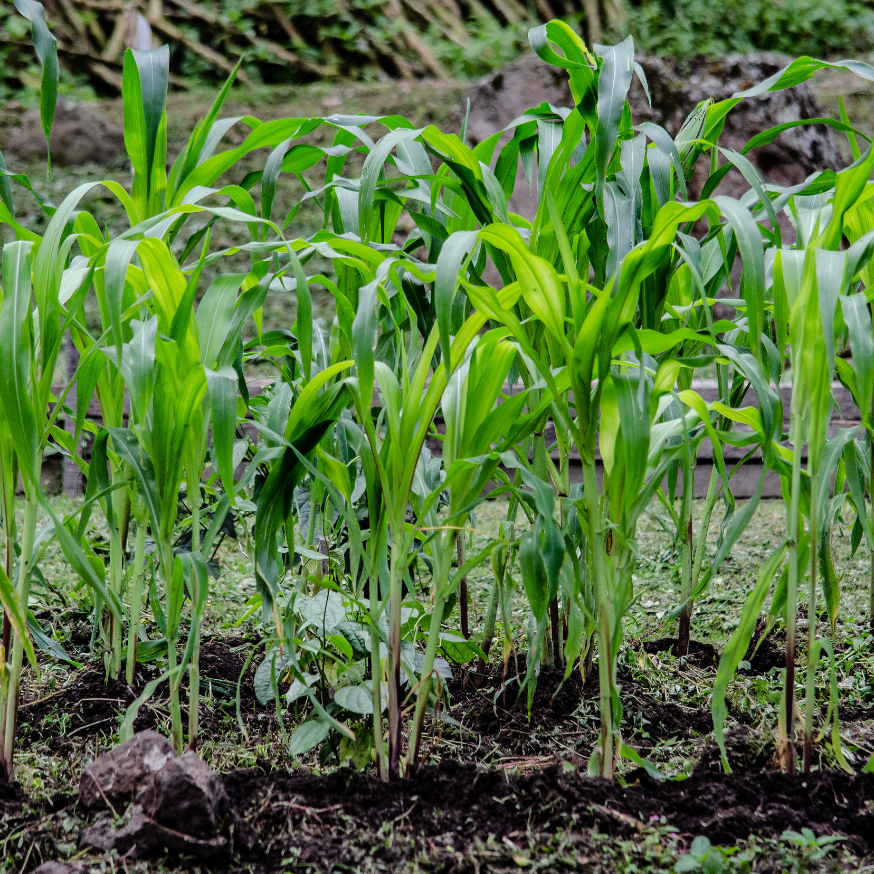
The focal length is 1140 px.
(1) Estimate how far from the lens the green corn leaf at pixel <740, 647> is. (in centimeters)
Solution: approx. 197.3 centimeters
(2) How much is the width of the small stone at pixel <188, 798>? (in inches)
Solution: approx. 5.5 inches
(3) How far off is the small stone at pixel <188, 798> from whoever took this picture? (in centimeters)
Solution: approx. 189.2 centimeters
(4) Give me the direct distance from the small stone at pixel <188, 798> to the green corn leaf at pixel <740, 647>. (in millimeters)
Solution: approx. 976 millimeters
